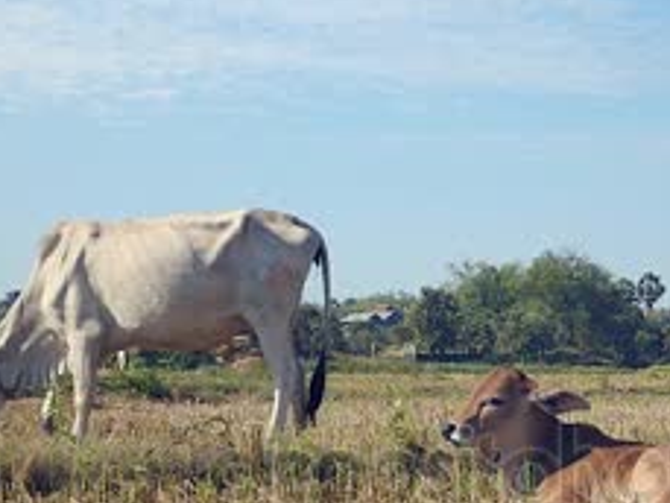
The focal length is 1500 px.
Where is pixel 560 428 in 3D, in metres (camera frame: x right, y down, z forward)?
(1.20, 0.95, 7.96)

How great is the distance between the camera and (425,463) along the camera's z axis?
8.24 metres

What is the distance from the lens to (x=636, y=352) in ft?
223

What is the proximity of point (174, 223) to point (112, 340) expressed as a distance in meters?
1.01

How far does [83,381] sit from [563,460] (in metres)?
4.41

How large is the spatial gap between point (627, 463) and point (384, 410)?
8087 mm

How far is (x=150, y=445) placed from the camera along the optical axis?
329 inches

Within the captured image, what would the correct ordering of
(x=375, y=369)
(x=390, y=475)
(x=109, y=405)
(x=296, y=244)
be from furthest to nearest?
1. (x=375, y=369)
2. (x=109, y=405)
3. (x=296, y=244)
4. (x=390, y=475)

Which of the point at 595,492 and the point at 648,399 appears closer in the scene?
the point at 595,492

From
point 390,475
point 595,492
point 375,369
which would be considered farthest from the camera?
point 375,369

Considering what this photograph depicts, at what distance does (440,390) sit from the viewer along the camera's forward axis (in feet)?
69.4

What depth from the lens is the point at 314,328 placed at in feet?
137

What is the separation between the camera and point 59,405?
11.9 meters

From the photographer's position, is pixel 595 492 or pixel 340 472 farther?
pixel 340 472

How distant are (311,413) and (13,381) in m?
2.41

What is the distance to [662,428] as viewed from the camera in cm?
1172

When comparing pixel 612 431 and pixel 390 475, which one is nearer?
pixel 390 475

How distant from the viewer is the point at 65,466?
7708 millimetres

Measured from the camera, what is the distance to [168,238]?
37.6 feet

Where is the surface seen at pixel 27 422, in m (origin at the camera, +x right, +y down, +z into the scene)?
(-2.46, 1.38, 12.40)

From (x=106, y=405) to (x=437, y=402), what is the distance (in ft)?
11.7

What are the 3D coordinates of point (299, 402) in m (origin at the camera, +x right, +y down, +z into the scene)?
(-0.25, 1.11, 11.08)

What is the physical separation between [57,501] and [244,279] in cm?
497
